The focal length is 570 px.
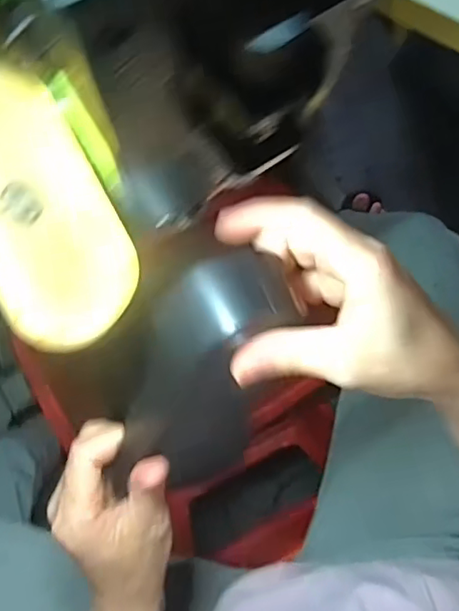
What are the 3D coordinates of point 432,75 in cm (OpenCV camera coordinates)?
(44.6, -50.6, 116.5)

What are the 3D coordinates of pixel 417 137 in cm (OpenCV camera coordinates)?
(42.4, -38.5, 123.3)

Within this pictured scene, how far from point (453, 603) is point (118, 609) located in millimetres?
220

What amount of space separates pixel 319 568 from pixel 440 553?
96 millimetres

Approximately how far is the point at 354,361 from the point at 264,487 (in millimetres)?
832

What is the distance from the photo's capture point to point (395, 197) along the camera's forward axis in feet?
4.270

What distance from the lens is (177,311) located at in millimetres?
295

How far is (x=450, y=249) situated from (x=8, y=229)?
1.973ft

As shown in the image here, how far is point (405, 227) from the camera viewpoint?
0.684 meters

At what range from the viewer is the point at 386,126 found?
4.139 feet

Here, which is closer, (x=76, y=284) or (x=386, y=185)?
(x=76, y=284)

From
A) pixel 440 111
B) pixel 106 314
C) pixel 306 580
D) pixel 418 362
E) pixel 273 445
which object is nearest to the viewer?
pixel 106 314

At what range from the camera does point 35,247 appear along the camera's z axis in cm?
15.1

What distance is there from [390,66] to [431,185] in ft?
0.954

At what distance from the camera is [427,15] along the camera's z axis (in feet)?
1.588

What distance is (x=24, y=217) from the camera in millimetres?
149

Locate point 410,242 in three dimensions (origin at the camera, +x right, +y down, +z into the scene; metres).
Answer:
(0.216, -0.081, 0.679)

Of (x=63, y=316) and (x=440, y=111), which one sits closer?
(x=63, y=316)

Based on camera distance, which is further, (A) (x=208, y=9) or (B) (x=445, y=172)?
(B) (x=445, y=172)

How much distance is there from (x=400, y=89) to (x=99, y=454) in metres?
1.120

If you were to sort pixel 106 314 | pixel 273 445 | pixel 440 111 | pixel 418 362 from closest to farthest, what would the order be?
pixel 106 314 < pixel 418 362 < pixel 273 445 < pixel 440 111

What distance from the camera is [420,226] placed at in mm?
674

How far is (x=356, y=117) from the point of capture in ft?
4.201
